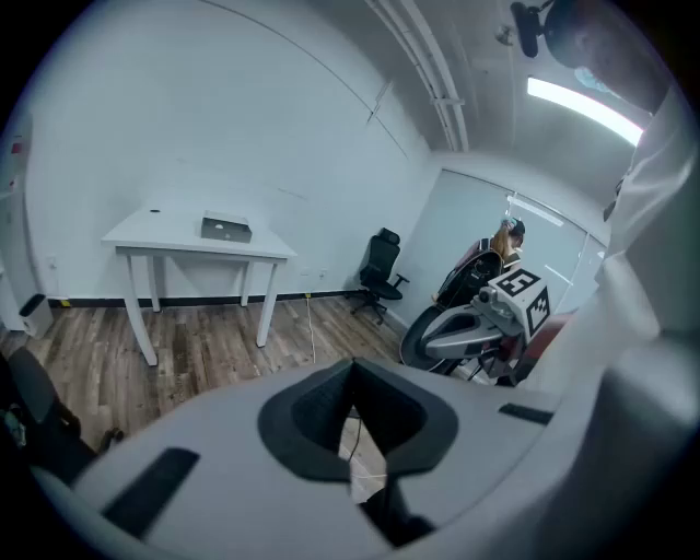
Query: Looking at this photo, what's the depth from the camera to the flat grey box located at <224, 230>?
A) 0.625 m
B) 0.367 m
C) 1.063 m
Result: A
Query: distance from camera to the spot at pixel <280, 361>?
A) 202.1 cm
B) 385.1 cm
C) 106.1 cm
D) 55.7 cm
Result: C
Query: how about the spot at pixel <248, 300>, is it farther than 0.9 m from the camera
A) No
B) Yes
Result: B
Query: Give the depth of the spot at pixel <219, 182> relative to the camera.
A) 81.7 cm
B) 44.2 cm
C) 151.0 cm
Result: A
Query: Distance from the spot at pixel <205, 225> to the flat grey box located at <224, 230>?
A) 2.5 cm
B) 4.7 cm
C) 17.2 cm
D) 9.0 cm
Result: D
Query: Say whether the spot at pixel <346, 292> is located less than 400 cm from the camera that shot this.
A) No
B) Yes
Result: B
